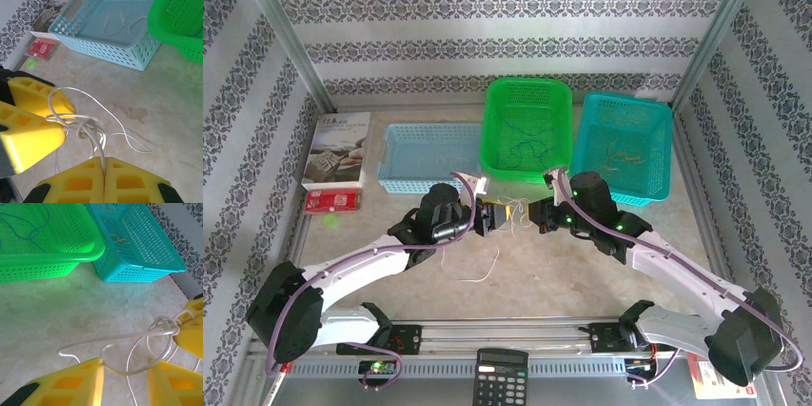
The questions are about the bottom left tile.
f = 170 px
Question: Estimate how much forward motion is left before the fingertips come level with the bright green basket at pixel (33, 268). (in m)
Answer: Estimated 0.169 m.

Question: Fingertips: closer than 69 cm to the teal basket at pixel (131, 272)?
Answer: Yes.

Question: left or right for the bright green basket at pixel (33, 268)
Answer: From what I can see, left.

